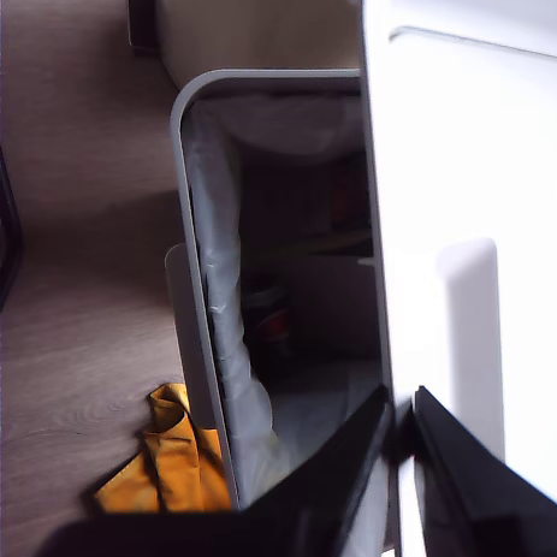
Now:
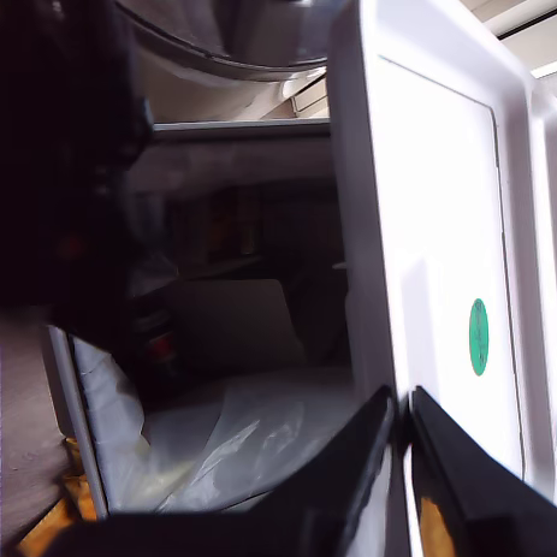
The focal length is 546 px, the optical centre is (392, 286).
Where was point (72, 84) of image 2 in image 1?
moved
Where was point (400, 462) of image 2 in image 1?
moved
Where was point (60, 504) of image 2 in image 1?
[138, 459]
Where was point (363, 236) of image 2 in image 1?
moved
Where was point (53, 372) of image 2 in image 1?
[186, 329]
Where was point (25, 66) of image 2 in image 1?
moved
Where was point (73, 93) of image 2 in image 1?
moved
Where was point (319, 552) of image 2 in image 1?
on the gripper
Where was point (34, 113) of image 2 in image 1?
moved
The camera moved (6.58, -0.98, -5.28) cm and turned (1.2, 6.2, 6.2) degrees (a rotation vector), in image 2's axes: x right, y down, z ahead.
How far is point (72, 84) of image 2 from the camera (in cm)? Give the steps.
Same point in image 1: it moved, so can't triangulate
Depth ~ 17.1 cm
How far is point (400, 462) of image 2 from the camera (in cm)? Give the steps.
Same point in image 1: it moved, so can't triangulate
Depth ~ 12.3 cm
